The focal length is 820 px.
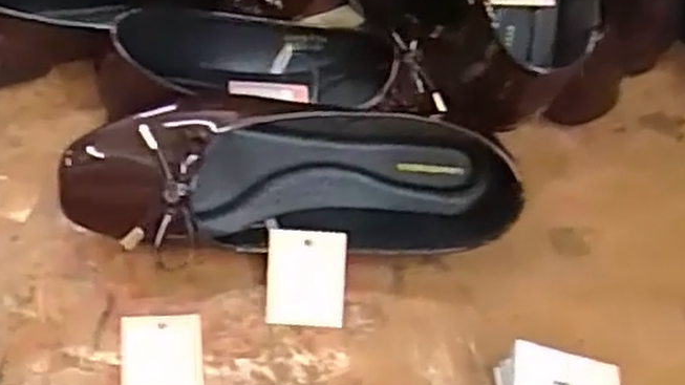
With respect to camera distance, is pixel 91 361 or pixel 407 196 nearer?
pixel 91 361

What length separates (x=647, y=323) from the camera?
464mm

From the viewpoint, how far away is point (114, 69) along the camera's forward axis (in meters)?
0.513

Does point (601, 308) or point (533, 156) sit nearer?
point (601, 308)

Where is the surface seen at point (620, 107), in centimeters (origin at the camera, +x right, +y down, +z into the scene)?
(18.6, -5.7, 56.4)

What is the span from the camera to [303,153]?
18.10 inches

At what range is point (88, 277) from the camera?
436 millimetres

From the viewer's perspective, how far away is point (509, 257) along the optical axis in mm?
474

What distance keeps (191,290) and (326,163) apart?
103mm

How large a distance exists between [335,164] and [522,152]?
0.138 m

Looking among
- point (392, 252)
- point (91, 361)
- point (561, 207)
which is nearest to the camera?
point (91, 361)

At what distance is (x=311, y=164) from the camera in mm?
462

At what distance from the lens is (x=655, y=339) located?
0.459 metres

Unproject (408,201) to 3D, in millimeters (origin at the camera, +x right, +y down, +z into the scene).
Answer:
(38, 5, 476)

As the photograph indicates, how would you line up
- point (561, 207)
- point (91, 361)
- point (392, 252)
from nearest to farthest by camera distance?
point (91, 361)
point (392, 252)
point (561, 207)

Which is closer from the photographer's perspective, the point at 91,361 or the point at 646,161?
the point at 91,361

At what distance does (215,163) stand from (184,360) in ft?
0.360

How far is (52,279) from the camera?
43.2cm

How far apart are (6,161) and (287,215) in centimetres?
17.0

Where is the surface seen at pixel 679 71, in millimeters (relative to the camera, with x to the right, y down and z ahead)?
(241, -87, 606)

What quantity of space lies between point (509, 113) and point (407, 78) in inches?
2.90

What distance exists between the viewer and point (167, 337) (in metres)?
0.419

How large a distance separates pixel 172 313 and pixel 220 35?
186 millimetres
